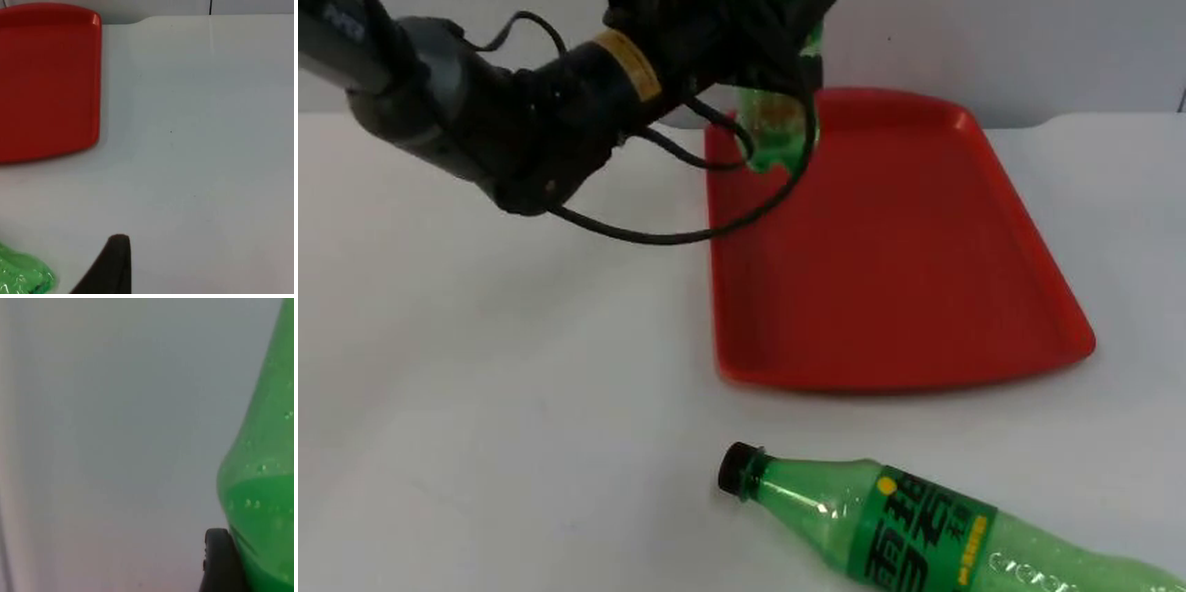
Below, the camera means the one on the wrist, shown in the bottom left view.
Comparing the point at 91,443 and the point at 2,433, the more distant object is the point at 91,443.
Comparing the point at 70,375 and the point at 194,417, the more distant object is the point at 194,417.
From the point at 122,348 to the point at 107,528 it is 5.7 in.
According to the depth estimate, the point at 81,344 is 10.6 in from the camera.
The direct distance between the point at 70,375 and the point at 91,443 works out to 2.1 in.
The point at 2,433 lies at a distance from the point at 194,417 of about 6.3 in.
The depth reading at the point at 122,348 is 11.6 in.
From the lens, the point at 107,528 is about 12.1 in away.
